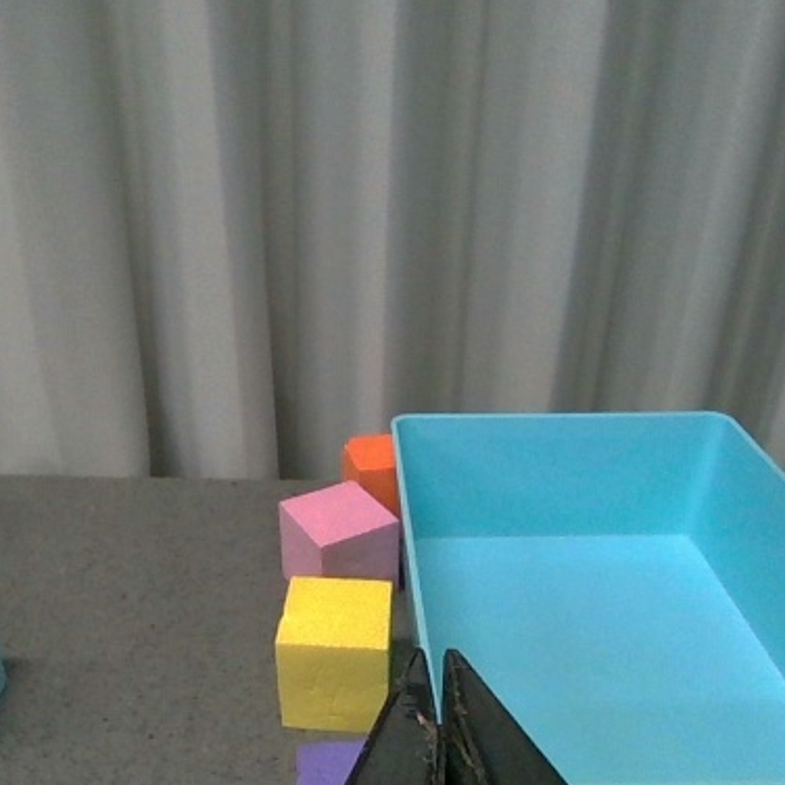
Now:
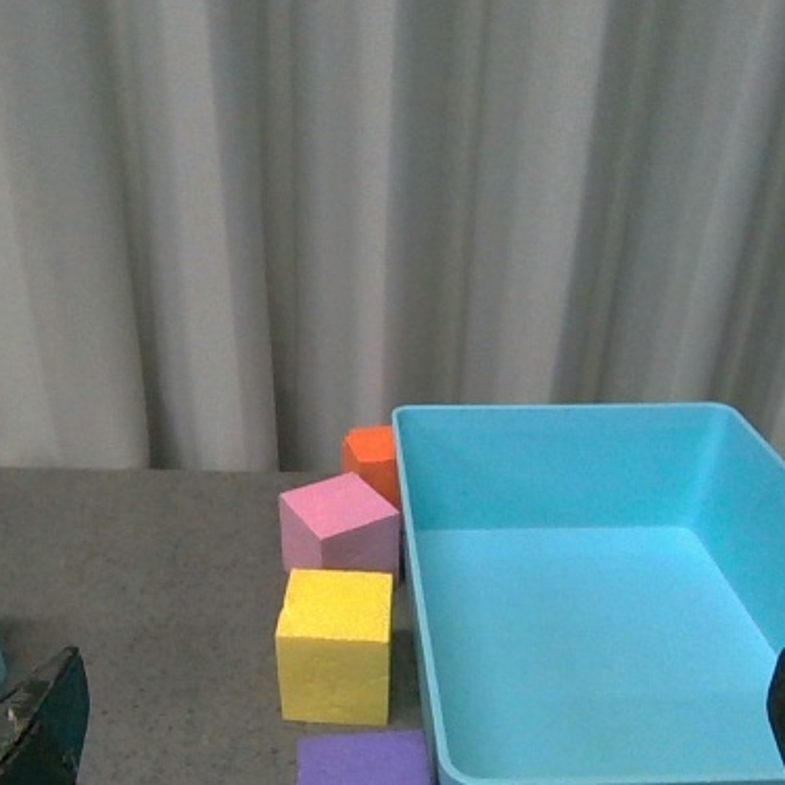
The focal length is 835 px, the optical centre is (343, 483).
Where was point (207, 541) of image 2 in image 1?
[207, 549]
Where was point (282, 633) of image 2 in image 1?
[282, 641]
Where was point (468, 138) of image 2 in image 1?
[467, 149]
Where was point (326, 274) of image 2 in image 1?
[326, 283]
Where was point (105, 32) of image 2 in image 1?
[107, 44]
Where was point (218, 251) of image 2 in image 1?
[218, 260]
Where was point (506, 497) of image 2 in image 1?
[505, 506]
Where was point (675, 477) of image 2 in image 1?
[673, 485]
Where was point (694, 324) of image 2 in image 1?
[691, 333]
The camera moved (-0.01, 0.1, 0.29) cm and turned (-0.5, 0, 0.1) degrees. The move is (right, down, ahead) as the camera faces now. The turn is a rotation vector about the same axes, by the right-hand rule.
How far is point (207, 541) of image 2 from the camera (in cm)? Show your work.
Match in image 1: (207, 549)
Lens distortion: small
Corrected for the turn = (207, 549) rotated by (0.5, 0, -0.1) degrees = (207, 542)
Shift in y = 542 - 541 = 1 px, too small to triangulate
Depth by eye ≈ 62.1 cm
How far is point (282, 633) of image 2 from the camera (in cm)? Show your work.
Match in image 1: (282, 641)
Lens distortion: small
Corrected for the turn = (282, 641) rotated by (0.5, 0, -0.1) degrees = (282, 634)
Shift in y = 634 - 633 = 1 px, too small to triangulate
Depth by eye ≈ 43.5 cm
